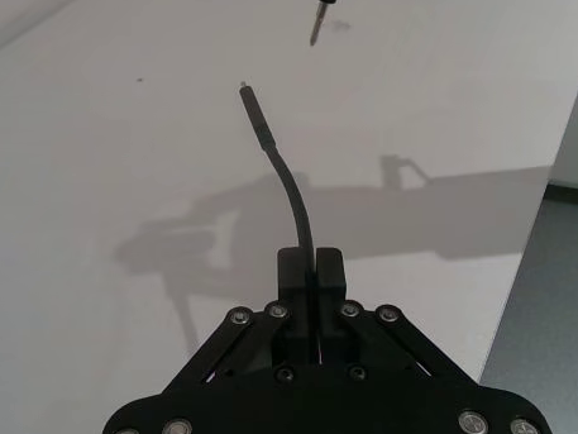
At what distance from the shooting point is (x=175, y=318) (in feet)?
1.017

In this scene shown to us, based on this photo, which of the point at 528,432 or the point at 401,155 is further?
the point at 401,155

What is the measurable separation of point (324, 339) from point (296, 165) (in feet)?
0.801

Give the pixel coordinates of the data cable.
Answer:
(291, 190)

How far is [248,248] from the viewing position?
0.333 metres

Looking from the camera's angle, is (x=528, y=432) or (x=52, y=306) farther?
(x=52, y=306)

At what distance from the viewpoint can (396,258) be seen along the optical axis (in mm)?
316

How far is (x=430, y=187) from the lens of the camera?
13.86 inches

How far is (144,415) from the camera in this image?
0.336 ft

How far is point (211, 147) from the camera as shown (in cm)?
40.6

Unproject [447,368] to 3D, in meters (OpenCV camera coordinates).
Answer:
(0.042, 0.040, 0.130)

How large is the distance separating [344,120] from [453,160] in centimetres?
9.3

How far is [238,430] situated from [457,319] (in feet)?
0.715

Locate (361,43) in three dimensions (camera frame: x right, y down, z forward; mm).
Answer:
(69, -166, 480)

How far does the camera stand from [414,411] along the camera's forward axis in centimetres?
10.2

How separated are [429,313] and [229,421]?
8.40 inches

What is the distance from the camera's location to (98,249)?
352 mm
